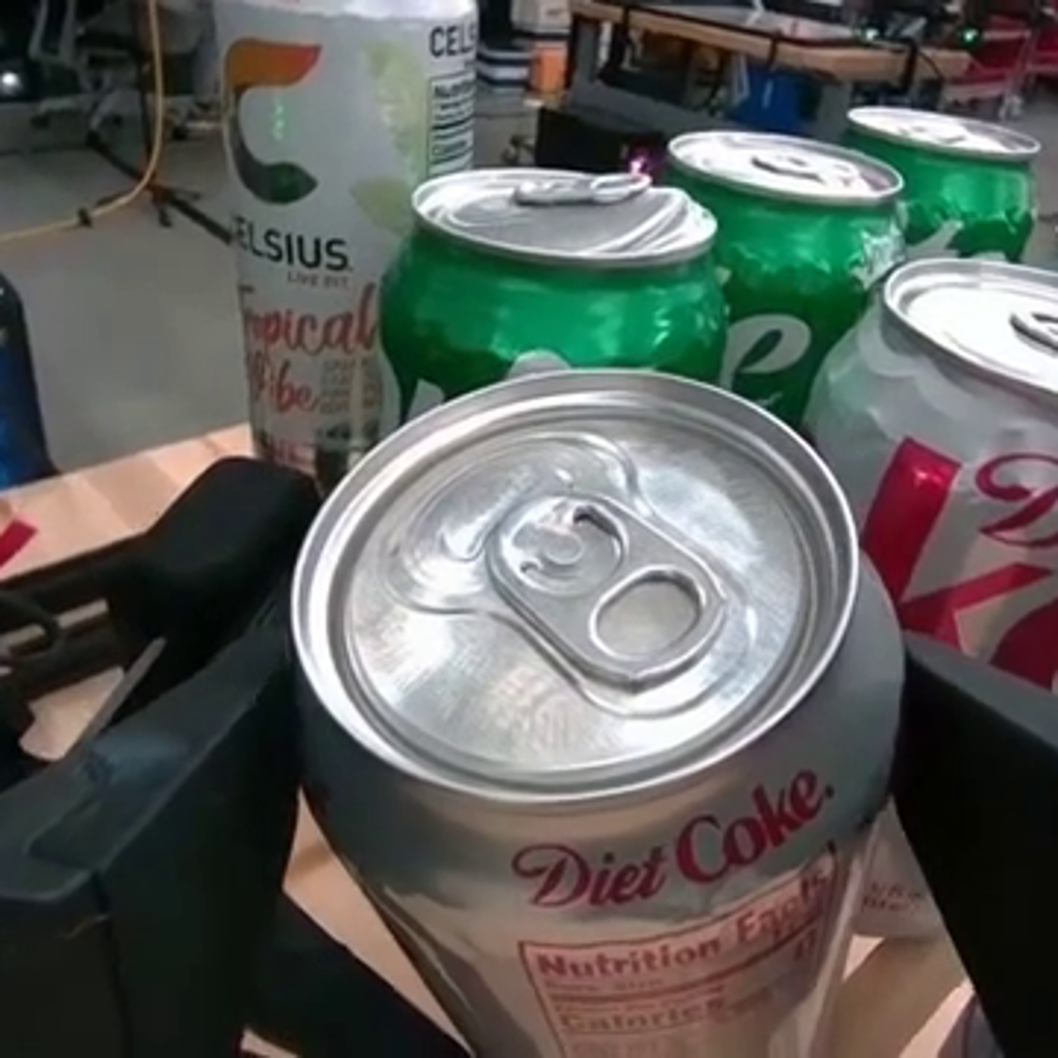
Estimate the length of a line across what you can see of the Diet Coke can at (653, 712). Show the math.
Physical size ≈ 5.6 cm
Opposite edges: (301, 712), (897, 712)
Apparent size = 897 - 301 = 596 px
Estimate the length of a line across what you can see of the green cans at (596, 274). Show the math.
Physical size ≈ 5.9 cm
Opposite edges: (381, 303), (713, 259)
Apparent size = √((713 - 381)² + (303 - 259)²) = 335 px
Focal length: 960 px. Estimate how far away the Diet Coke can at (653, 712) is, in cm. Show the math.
Distance = focal length × physical size / apparent size = 960 × 5.6 / 596 = 9.0 cm
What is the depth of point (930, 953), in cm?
18.3
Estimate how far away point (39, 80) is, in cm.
362.1
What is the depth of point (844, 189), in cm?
20.7
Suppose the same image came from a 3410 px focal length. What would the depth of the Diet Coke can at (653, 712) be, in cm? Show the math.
Distance = focal length × physical size / apparent size = 3410 × 5.6 / 596 = 32.0 cm
